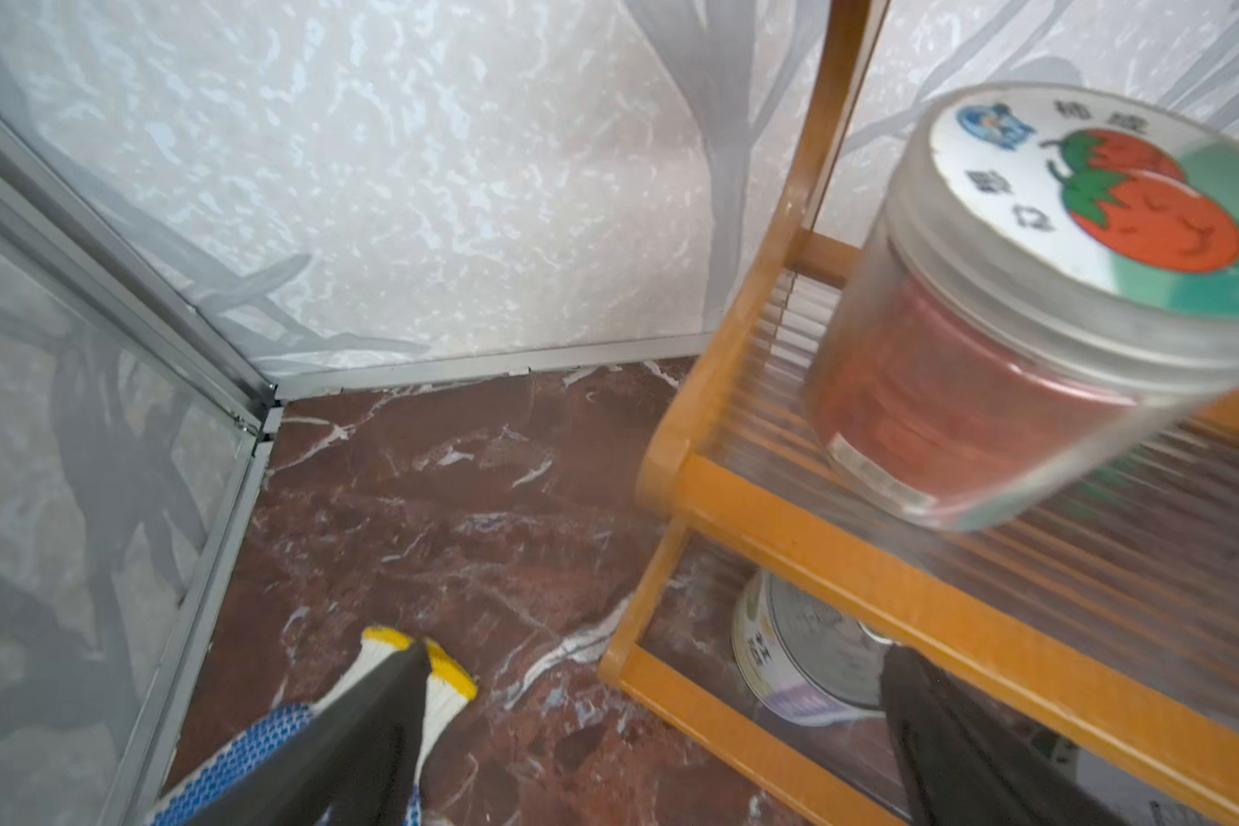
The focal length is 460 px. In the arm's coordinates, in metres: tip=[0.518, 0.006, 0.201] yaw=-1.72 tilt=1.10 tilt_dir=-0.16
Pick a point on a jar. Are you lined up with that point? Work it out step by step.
Jar: at (1083, 281)
Going straight down, the gripper lands at: (645, 732)
Offset right in the picture ≈ 0.070 m
Offset up in the picture ≈ 0.045 m
Picture right, in the arm's axes = (cos(yaw), sin(yaw)) = (cos(-1.72), sin(-1.72)) = (-0.149, -0.989)
Picture up, in the arm's axes = (-sin(yaw), cos(yaw)) = (0.989, -0.149)
Move = offset right × picture right + offset up × picture up = 0.070 × (-0.149, -0.989) + 0.045 × (0.989, -0.149) = (0.034, -0.076) m
Goal = tip + move = (0.518, 0.006) + (0.034, -0.076) = (0.552, -0.070) m
Distance to move = √(0.034² + (-0.076)²) = 0.083 m
Lined up (within 0.02 m)? 0.083 ≥ 0.02, so no
